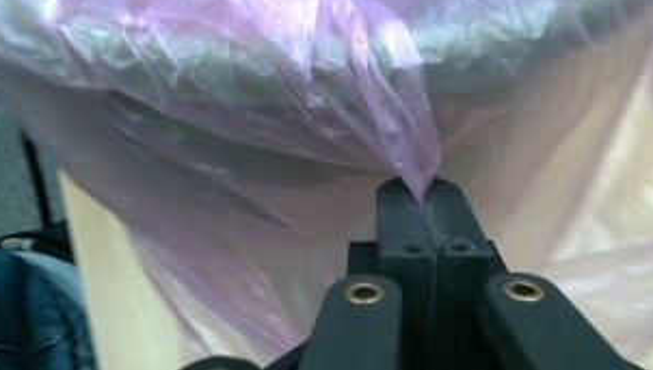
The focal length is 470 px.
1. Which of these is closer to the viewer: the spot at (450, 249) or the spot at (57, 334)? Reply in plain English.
Pretty sure it's the spot at (450, 249).
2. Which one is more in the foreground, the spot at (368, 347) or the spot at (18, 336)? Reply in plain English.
The spot at (368, 347) is in front.
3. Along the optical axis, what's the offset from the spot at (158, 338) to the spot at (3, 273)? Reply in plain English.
About 2.1 inches further away.
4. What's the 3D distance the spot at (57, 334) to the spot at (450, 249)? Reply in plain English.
Straight line: 11.5 inches.
